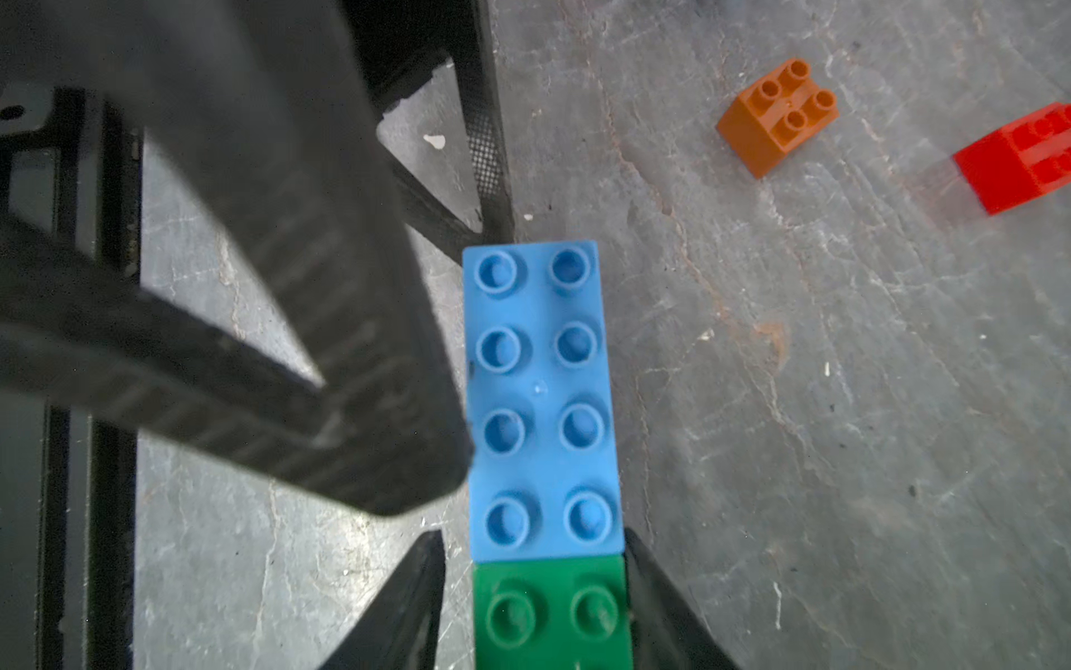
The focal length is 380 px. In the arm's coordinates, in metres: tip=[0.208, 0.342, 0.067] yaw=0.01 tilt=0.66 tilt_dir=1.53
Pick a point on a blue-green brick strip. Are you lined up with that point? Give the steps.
Blue-green brick strip: pixel (542, 406)
Spot straight below the gripper: (527, 548)
Gap right in the picture ≈ 0.002 m
Gap up in the picture ≈ 0.033 m
Picture right, in the arm's axes = (cos(yaw), sin(yaw)) = (cos(0.01), sin(0.01)) = (1.000, 0.010)
Picture up, in the arm's axes = (-sin(yaw), cos(yaw)) = (-0.010, 1.000)
Move = gap right · picture right + gap up · picture up = 0.002 · (1.000, 0.010) + 0.033 · (-0.010, 1.000) = (0.002, 0.033) m
Target = tip + move = (0.208, 0.342) + (0.002, 0.033) = (0.210, 0.375) m
Length of the move = √(0.002² + 0.033²) = 0.033 m
Lined up (within 0.02 m)? 0.033 ≥ 0.02, so no
